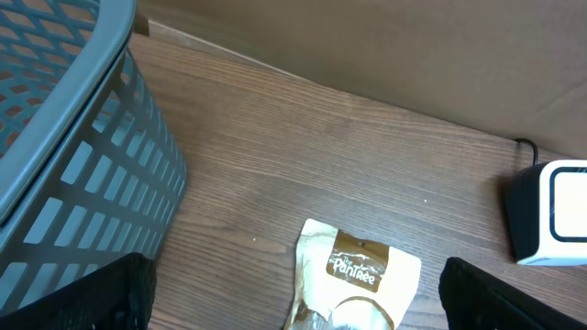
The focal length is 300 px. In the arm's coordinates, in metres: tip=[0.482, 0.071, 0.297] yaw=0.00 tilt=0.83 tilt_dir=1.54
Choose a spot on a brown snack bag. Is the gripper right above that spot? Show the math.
Brown snack bag: pixel (358, 275)
Going straight down, the gripper lands at: (285, 280)
Error right in the image: about 0.086 m
Error up in the image: about 0.007 m
Image right, in the arm's axes = (cos(yaw), sin(yaw)) = (cos(0.00), sin(0.00)) = (1.000, 0.000)
Image up, in the arm's axes = (-sin(yaw), cos(yaw)) = (0.000, 1.000)
Move = error right * image right + error up * image up = 0.086 * (1.000, 0.000) + 0.007 * (0.000, 1.000) = (0.086, 0.007) m
New position = tip + move = (0.482, 0.071) + (0.086, 0.007) = (0.568, 0.078) m
Distance to move = sqrt(0.086^2 + 0.007^2) = 0.086 m
Lined up (within 0.02 m)? 0.086 >= 0.02, so no
